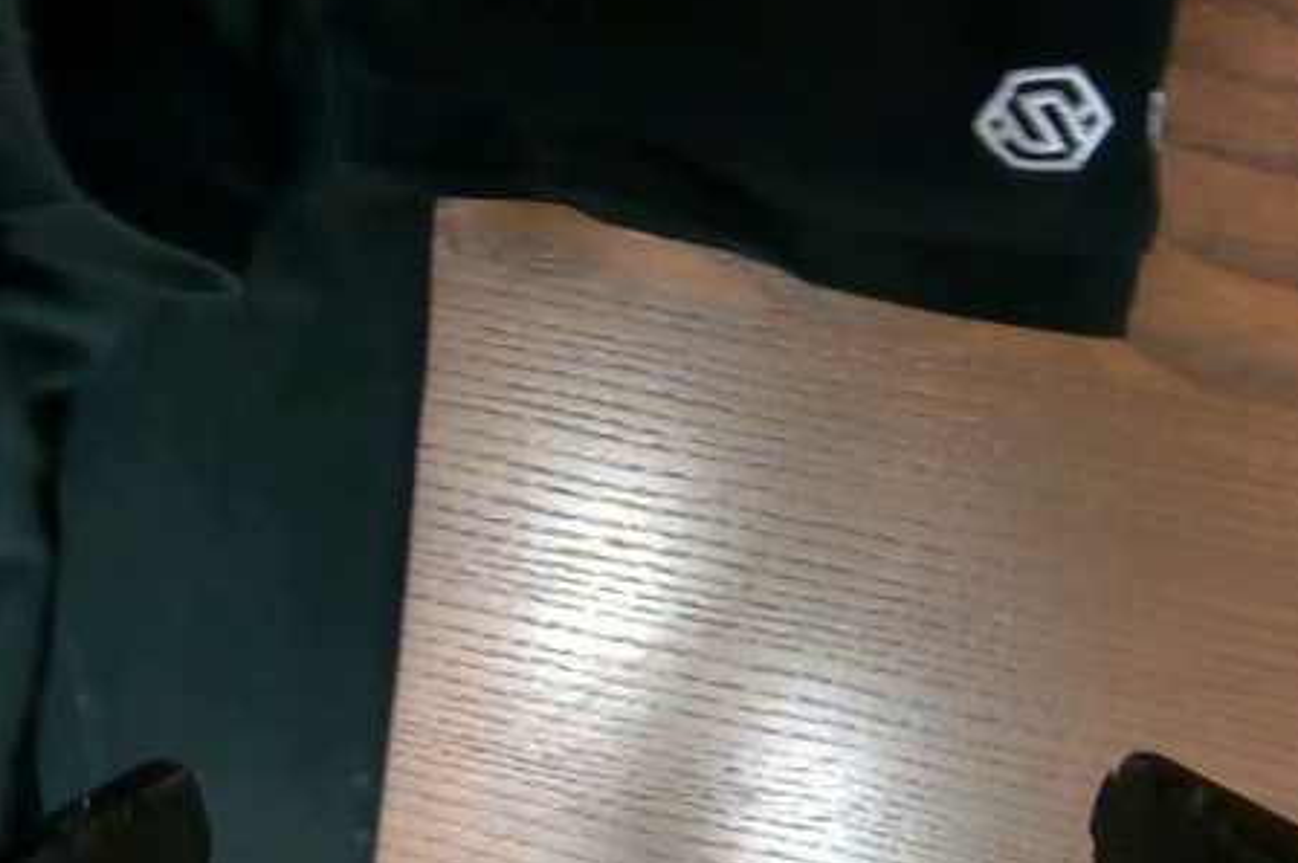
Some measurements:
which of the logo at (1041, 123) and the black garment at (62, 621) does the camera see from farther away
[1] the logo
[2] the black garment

[2]

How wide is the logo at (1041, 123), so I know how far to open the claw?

0.7 in.

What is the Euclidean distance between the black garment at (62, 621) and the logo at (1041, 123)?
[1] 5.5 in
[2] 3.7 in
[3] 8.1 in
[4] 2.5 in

[3]

